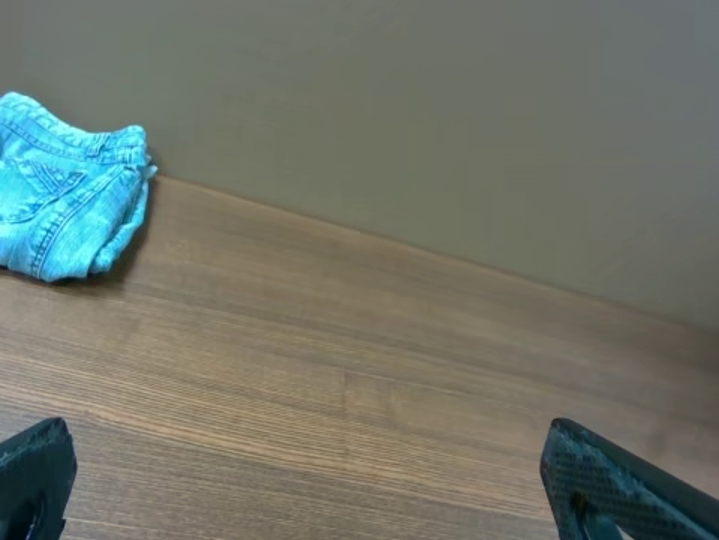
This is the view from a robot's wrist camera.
Is the fingertip distance to the blue garment near (x=9, y=189) shorter than 8 inches?
[A] Yes
[B] No
Answer: [B]
